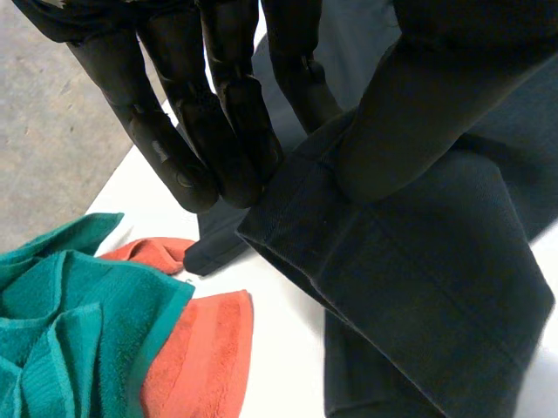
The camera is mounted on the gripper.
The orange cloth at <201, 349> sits 29.9 cm from the camera.
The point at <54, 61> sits 54.6 cm from the camera.
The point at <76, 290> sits 32.9 cm from the camera.
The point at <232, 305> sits 30.4 cm from the camera.
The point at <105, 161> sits 64.2 cm from the camera.
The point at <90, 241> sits 44.0 cm from the camera.
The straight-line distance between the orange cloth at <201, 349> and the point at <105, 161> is 48.2 cm.
